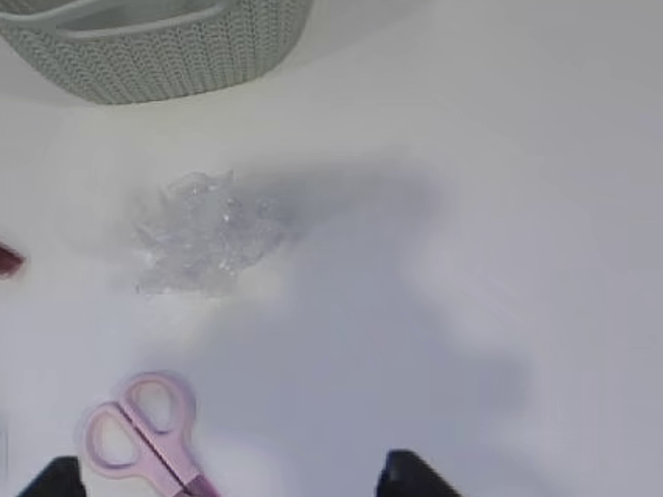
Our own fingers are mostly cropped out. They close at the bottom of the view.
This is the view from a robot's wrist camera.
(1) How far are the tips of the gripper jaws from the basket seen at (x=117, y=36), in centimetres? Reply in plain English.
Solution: Distance from the fingertips to the basket: 24.5 centimetres.
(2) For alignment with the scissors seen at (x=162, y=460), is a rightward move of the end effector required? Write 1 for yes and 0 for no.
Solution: 0
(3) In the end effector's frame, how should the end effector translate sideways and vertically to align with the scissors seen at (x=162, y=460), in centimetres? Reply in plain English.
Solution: To line the gripper up with the scissors seen at (x=162, y=460) in its own frame, it should move 2.5 centimetres left and 12.8 centimetres down.
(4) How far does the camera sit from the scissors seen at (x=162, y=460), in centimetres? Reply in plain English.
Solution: The scissors seen at (x=162, y=460) have a depth from the camera of 34.4 centimetres.
